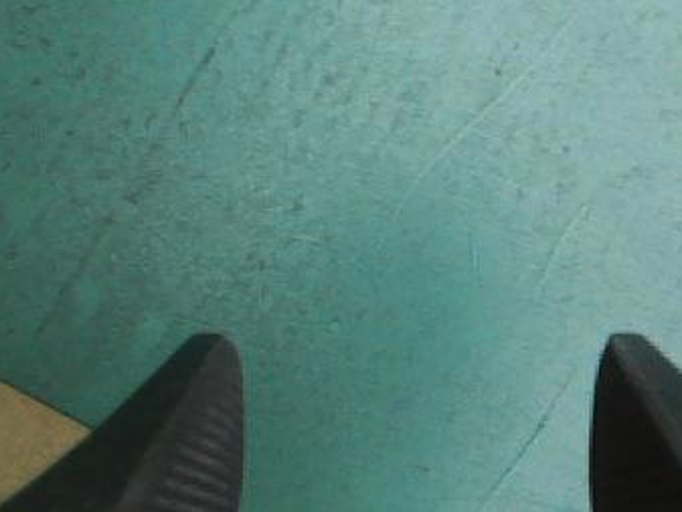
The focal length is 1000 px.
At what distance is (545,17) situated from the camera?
0.974ft

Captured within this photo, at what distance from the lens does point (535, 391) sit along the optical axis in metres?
0.30

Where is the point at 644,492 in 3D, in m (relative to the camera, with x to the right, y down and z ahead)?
(0.030, 0.023, 0.101)

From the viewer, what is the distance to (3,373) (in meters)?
0.31

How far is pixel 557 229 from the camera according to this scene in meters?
0.30

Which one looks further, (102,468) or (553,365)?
(553,365)

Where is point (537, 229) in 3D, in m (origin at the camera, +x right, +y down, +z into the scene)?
(0.059, -0.008, 0.300)

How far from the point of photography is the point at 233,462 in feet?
0.39

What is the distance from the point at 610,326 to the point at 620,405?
0.20 meters

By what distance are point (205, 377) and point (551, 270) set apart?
20.8 centimetres

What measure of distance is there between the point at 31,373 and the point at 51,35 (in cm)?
10.2

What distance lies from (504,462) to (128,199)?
137mm

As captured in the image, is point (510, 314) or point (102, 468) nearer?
point (102, 468)

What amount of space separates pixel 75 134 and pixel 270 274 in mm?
73

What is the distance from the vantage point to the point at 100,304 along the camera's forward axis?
309 millimetres

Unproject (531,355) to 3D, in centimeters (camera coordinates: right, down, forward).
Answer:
(5.7, 3.0, 30.1)

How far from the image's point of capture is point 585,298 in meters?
0.30

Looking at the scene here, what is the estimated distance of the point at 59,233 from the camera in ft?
1.01

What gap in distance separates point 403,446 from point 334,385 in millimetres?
27

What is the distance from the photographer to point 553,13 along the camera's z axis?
0.973 feet
